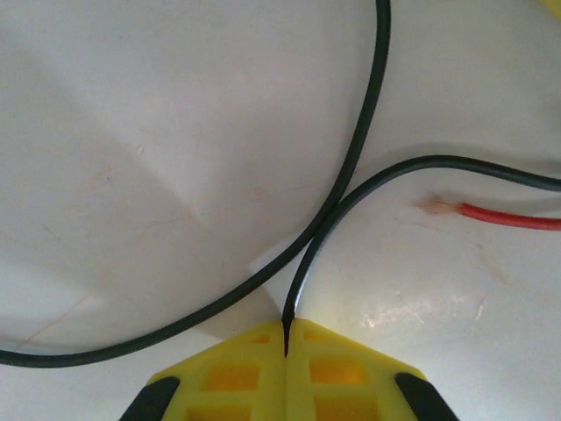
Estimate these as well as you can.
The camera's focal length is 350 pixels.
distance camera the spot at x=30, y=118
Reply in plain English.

Around 82 mm.

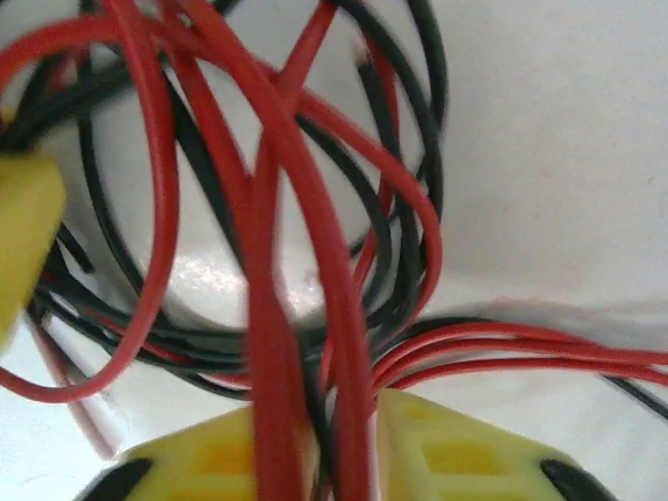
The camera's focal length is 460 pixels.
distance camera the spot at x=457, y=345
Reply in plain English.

Around 121 mm.

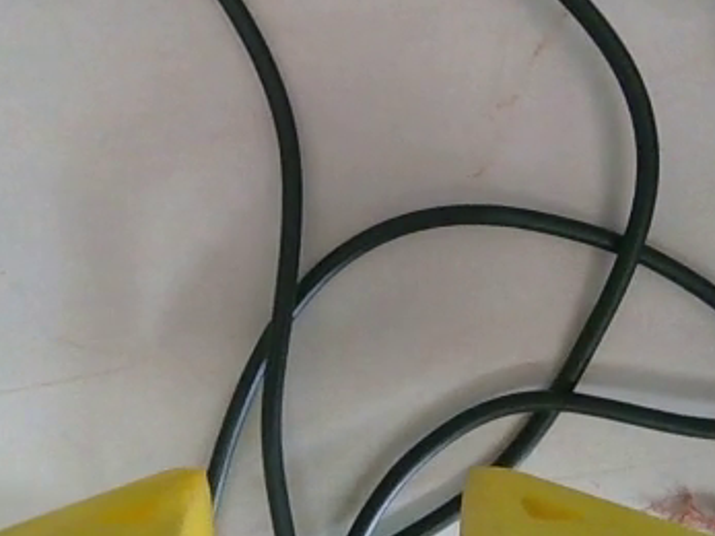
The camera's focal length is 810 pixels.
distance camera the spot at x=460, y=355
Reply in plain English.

Around 133 mm.

